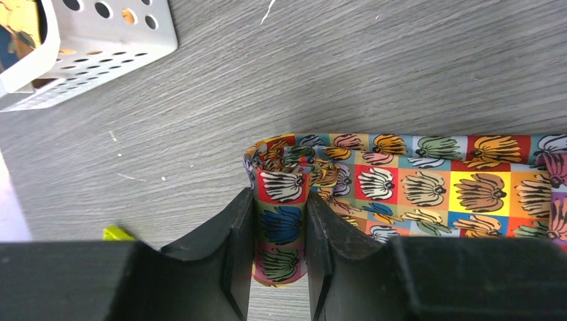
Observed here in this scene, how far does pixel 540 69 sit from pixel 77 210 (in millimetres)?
399

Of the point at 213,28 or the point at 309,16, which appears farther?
the point at 213,28

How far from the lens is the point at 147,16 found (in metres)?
0.18

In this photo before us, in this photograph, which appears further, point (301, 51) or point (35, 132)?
point (35, 132)

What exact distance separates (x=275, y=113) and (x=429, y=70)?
3.42 inches

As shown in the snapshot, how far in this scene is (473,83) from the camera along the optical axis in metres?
0.13

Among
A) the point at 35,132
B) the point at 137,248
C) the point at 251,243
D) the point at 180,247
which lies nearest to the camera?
the point at 137,248

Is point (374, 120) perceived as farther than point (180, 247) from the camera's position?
Yes

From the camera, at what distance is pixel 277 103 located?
0.18m

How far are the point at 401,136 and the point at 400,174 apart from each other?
1.9 cm

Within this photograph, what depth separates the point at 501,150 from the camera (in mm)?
125

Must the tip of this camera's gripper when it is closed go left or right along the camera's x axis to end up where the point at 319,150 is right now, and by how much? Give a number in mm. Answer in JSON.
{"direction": "right", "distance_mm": 24}

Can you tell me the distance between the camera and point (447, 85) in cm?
13.6

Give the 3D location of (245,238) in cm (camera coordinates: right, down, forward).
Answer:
(-1.3, 2.7, 9.9)

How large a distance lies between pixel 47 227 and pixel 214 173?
0.29 metres

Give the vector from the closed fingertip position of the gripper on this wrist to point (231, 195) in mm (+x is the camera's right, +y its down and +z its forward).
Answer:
(-34, 7, 61)

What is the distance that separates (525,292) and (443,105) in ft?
0.41

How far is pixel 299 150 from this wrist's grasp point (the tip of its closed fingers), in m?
0.03

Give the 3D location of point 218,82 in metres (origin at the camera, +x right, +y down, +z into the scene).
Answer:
(-0.044, -0.053, 0.194)

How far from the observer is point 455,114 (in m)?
0.14

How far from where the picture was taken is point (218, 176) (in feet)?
0.70

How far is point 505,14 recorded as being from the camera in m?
0.12

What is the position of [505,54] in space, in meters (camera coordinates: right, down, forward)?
(0.096, -0.046, 0.124)

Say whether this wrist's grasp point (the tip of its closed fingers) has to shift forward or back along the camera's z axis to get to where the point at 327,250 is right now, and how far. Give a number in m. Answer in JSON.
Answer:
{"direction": "back", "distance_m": 0.075}

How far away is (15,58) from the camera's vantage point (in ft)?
0.62

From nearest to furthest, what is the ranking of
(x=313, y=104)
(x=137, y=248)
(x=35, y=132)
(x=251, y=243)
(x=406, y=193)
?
(x=137, y=248)
(x=251, y=243)
(x=406, y=193)
(x=313, y=104)
(x=35, y=132)

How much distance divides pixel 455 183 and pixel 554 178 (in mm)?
34
